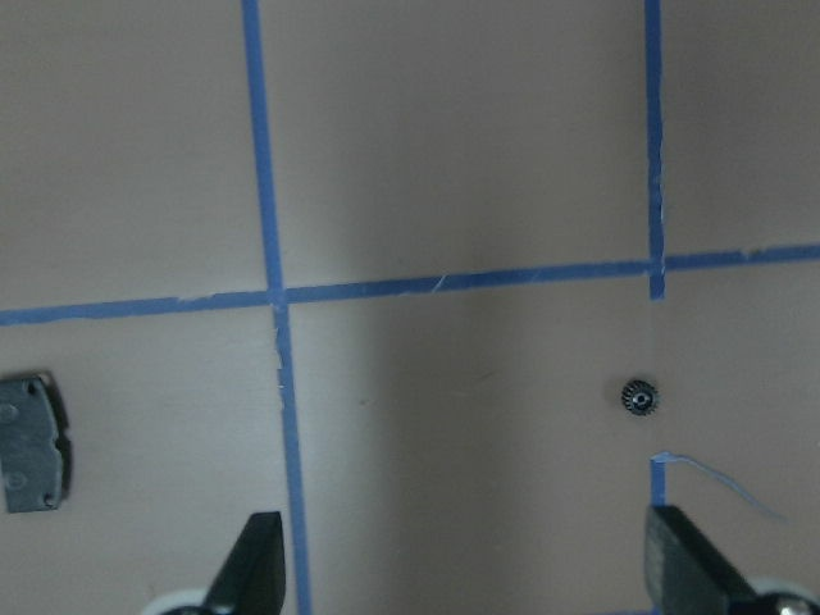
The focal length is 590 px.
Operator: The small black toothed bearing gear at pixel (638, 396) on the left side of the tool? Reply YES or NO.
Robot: NO
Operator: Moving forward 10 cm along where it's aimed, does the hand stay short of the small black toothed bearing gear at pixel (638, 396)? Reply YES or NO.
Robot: YES
